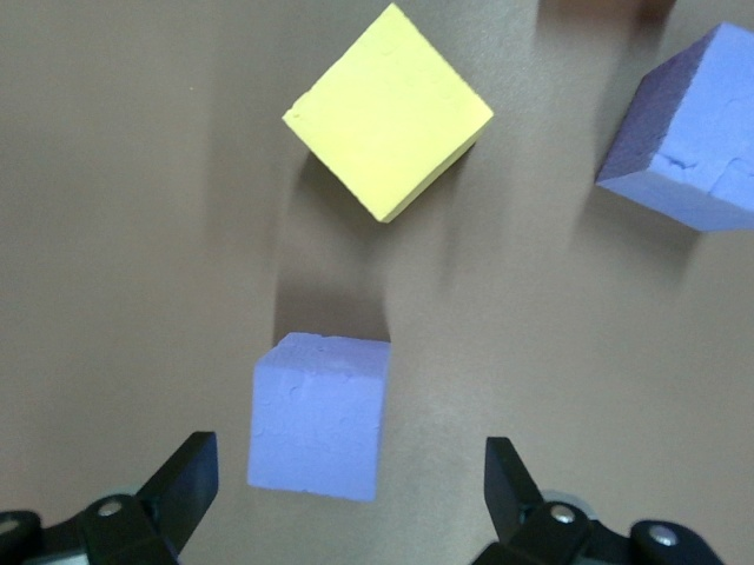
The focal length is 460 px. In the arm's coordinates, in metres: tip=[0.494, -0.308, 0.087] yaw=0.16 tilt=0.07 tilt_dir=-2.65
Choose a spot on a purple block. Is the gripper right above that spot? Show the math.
Purple block: at (322, 416)
Spot straight below the gripper: (362, 419)
Gap right in the picture: about -0.018 m
Gap up in the picture: about 0.002 m
Picture right, in the arm's axes = (cos(yaw), sin(yaw)) = (cos(0.16), sin(0.16)) = (0.987, 0.159)
Picture up, in the arm's axes = (-sin(yaw), cos(yaw)) = (-0.159, 0.987)
Move = gap right * picture right + gap up * picture up = -0.018 * (0.987, 0.159) + 0.002 * (-0.159, 0.987) = (-0.018, -0.001) m
Target = tip + move = (0.494, -0.308) + (-0.018, -0.001) = (0.476, -0.309) m
Distance to move = sqrt((-0.018)^2 + (-0.001)^2) = 0.018 m
Lined up (within 0.02 m)? 0.018 < 0.02, so yes
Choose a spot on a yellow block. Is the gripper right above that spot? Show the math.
Yellow block: at (389, 112)
Spot straight below the gripper: (362, 419)
Gap right in the picture: about 0.014 m
Gap up in the picture: about 0.129 m
Picture right, in the arm's axes = (cos(yaw), sin(yaw)) = (cos(0.16), sin(0.16)) = (0.987, 0.159)
Picture up, in the arm's axes = (-sin(yaw), cos(yaw)) = (-0.159, 0.987)
Move = gap right * picture right + gap up * picture up = 0.014 * (0.987, 0.159) + 0.129 * (-0.159, 0.987) = (-0.007, 0.130) m
Target = tip + move = (0.494, -0.308) + (-0.007, 0.130) = (0.487, -0.178) m
Distance to move = sqrt((-0.007)^2 + 0.130^2) = 0.130 m
Lined up (within 0.02 m)? 0.130 >= 0.02, so no
